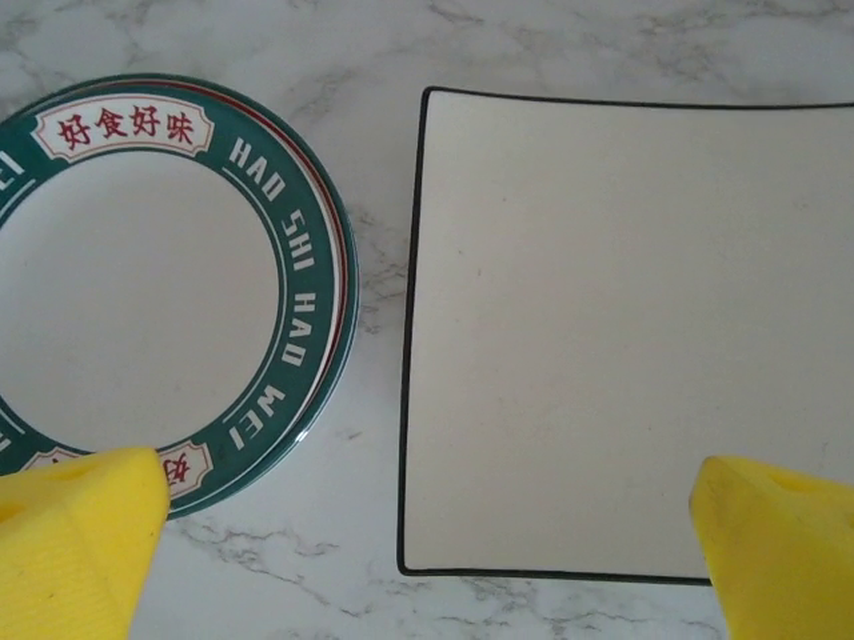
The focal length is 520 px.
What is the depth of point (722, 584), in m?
0.086
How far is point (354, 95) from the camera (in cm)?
26.8
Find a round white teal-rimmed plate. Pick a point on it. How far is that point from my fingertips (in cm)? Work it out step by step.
Where the fingertips would meet: at (430, 480), depth ≈ 9.5 cm
Round white teal-rimmed plate: at (179, 287), depth ≈ 23.0 cm
Forward = object depth − fingertip depth = 23.0 − 9.5 = 13.5 cm
Right of the fingertips ≈ -11.0 cm
Down from the fingertips ≈ -4.3 cm
Distance = √(forward² + right² + down²) = √(13.5² + (-11.0)² + (-4.3)²) = 17.9 cm
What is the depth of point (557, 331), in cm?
24.7
